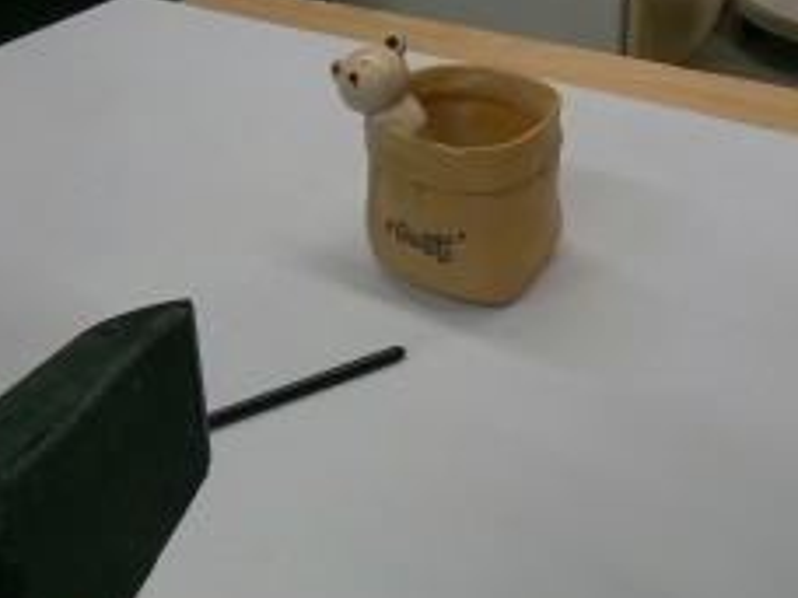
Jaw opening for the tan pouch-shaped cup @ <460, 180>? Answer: roughly 75 mm
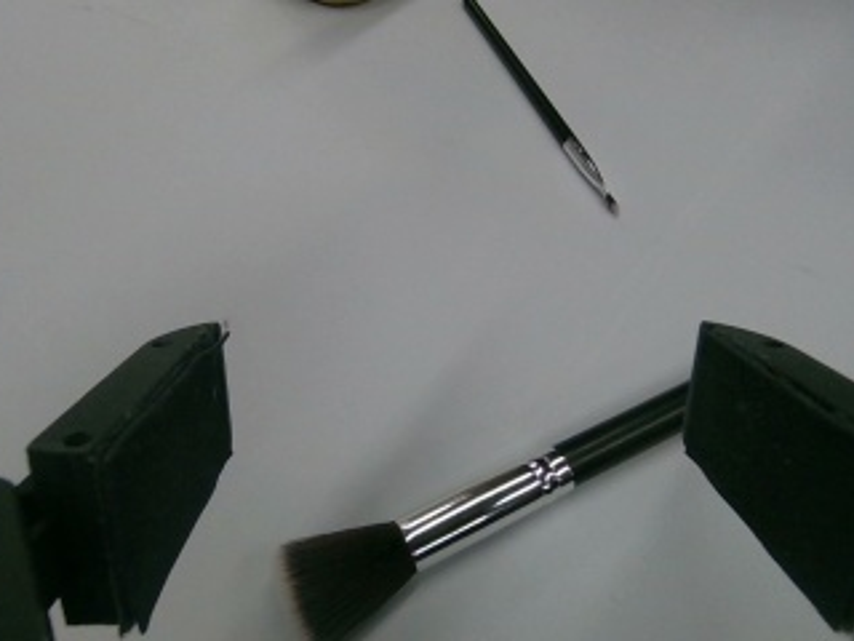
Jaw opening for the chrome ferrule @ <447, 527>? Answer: roughly 12 mm
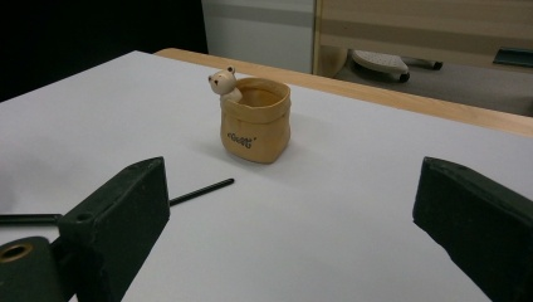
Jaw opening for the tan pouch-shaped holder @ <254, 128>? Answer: roughly 75 mm
